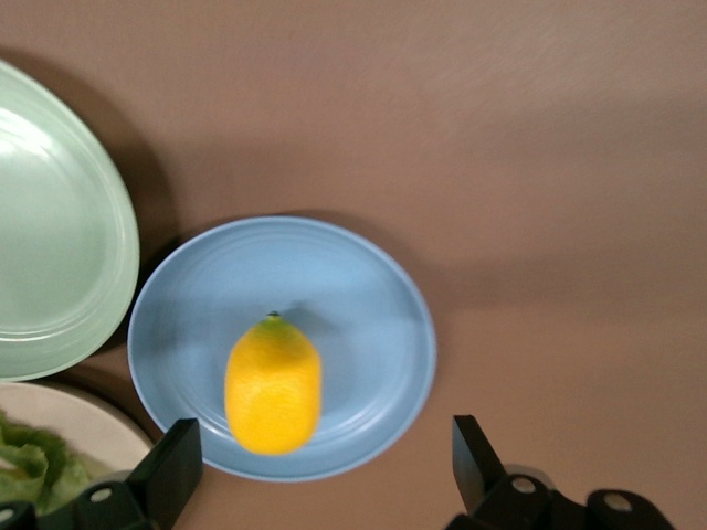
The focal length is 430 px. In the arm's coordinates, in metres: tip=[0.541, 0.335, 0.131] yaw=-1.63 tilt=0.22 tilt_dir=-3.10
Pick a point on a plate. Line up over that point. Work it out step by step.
Plate: pixel (310, 271)
Where the gripper would land: (333, 296)
Offset right in the picture ≈ -0.014 m
Offset up in the picture ≈ 0.019 m
Picture right, in the arm's axes = (cos(yaw), sin(yaw)) = (cos(-1.63), sin(-1.63)) = (-0.059, -0.998)
Picture up, in the arm's axes = (-sin(yaw), cos(yaw)) = (0.998, -0.059)
Move = offset right * picture right + offset up * picture up = -0.014 * (-0.059, -0.998) + 0.019 * (0.998, -0.059) = (0.020, 0.013) m
Target = tip + move = (0.541, 0.335) + (0.020, 0.013) = (0.561, 0.348) m
Distance to move = sqrt(0.020^2 + 0.013^2) = 0.024 m
Lined up to begin with (within 0.02 m)? 0.024 >= 0.02, so no
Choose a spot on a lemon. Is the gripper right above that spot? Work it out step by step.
Lemon: pixel (273, 370)
Where the gripper would land: (333, 296)
Offset right in the picture ≈ -0.035 m
Offset up in the picture ≈ -0.024 m
Picture right, in the arm's axes = (cos(yaw), sin(yaw)) = (cos(-1.63), sin(-1.63)) = (-0.059, -0.998)
Picture up, in the arm's axes = (-sin(yaw), cos(yaw)) = (0.998, -0.059)
Move = offset right * picture right + offset up * picture up = -0.035 * (-0.059, -0.998) + (-0.024) * (0.998, -0.059) = (-0.022, 0.036) m
Target = tip + move = (0.541, 0.335) + (-0.022, 0.036) = (0.519, 0.371) m
Distance to move = sqrt((-0.022)^2 + 0.036^2) = 0.042 m
Lined up (within 0.02 m)? 0.042 >= 0.02, so no
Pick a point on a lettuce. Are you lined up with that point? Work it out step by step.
Lettuce: pixel (42, 474)
Where the gripper would land: (333, 296)
Offset right in the picture ≈ -0.219 m
Offset up in the picture ≈ -0.135 m
Picture right, in the arm's axes = (cos(yaw), sin(yaw)) = (cos(-1.63), sin(-1.63)) = (-0.059, -0.998)
Picture up, in the arm's axes = (-sin(yaw), cos(yaw)) = (0.998, -0.059)
Move = offset right * picture right + offset up * picture up = -0.219 * (-0.059, -0.998) + (-0.135) * (0.998, -0.059) = (-0.122, 0.227) m
Target = tip + move = (0.541, 0.335) + (-0.122, 0.227) = (0.419, 0.562) m
Distance to move = sqrt((-0.122)^2 + 0.227^2) = 0.258 m
Lined up (within 0.02 m)? 0.258 >= 0.02, so no
